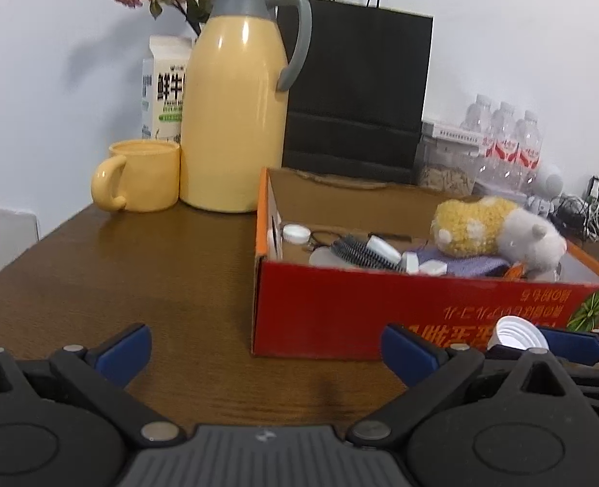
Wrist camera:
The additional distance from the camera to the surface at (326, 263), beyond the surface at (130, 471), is 22.0 cm.
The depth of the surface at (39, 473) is 3.8 cm.
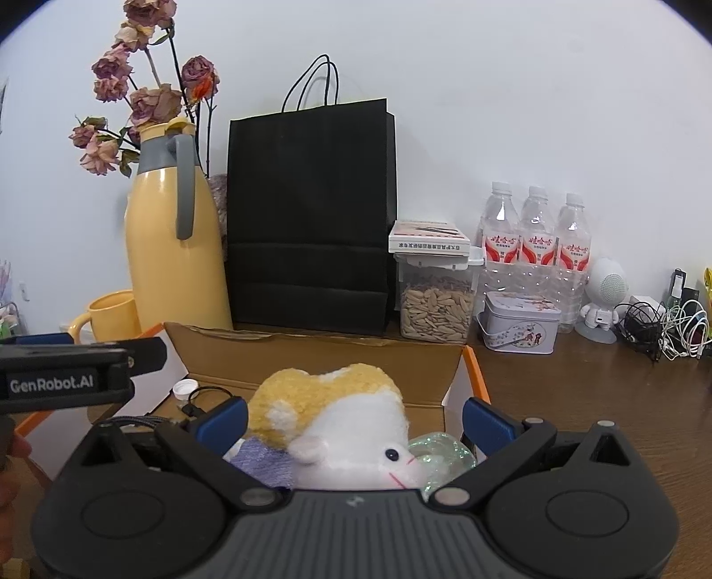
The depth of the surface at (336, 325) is 48.3 cm.
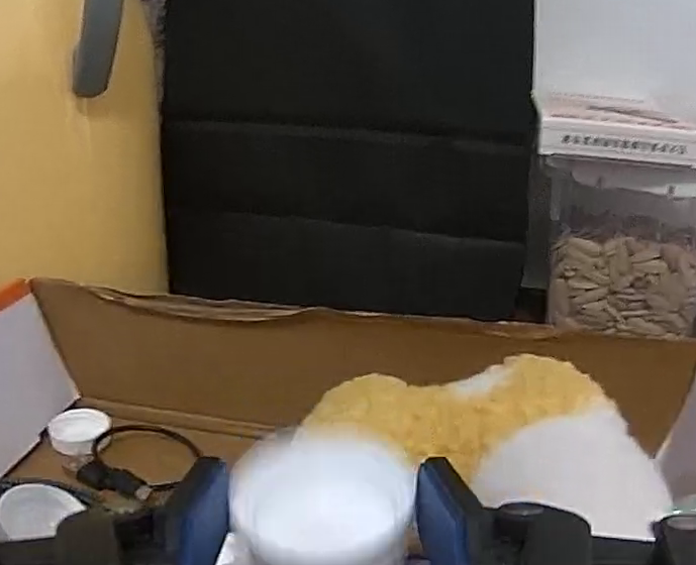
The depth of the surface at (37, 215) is 39.0 cm.
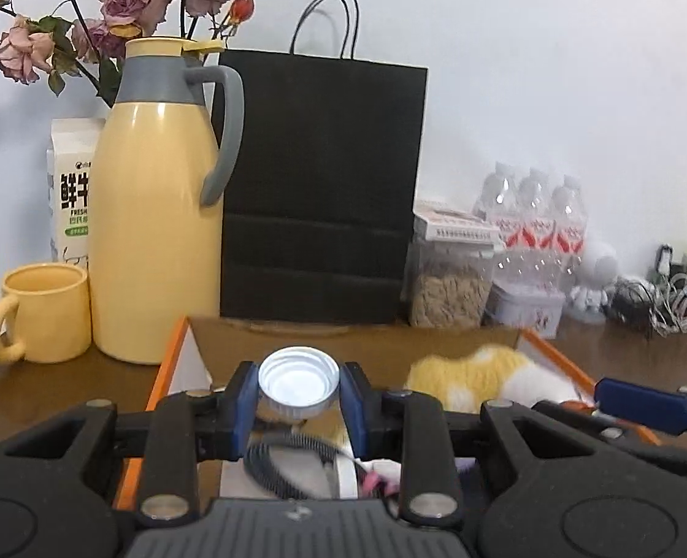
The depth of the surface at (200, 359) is 37.9 cm.
